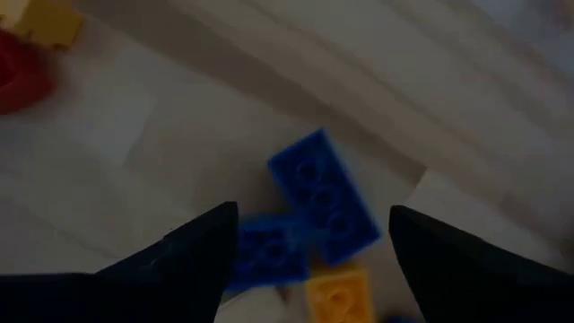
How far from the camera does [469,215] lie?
0.176 m

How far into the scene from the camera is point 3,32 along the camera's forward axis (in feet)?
0.468

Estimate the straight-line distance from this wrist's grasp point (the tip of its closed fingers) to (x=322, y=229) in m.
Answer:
0.046

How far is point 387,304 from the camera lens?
0.583ft

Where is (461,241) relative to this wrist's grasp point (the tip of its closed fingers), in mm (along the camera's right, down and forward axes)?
(33, 1, -37)

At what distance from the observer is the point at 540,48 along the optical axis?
0.171 metres

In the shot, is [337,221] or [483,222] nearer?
[337,221]

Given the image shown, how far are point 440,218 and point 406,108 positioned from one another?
7.0 centimetres

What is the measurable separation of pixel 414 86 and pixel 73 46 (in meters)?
0.195

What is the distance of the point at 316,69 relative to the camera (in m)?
0.167

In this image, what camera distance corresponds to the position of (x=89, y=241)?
0.550ft

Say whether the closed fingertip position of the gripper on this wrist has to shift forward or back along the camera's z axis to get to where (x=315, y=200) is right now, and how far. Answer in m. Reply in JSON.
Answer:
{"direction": "forward", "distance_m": 0.041}

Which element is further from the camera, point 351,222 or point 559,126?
point 559,126

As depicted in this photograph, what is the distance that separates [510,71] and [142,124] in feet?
0.717

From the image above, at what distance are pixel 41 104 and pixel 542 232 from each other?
12.06 inches

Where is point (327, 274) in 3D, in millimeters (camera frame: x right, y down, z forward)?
(20, 59, 154)

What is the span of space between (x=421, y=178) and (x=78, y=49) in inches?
8.30

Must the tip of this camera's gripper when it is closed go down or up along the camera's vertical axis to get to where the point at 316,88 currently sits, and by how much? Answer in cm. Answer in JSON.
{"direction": "up", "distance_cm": 6.2}

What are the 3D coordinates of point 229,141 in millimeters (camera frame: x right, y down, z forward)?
(-35, -13, 168)

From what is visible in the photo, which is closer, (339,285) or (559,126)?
(339,285)

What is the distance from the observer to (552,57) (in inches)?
6.75

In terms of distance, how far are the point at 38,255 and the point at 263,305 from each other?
135 mm

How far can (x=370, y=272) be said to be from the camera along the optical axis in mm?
176

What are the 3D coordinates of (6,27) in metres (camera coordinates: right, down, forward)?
(-0.126, -0.060, 0.128)

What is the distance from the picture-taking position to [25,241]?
0.166m
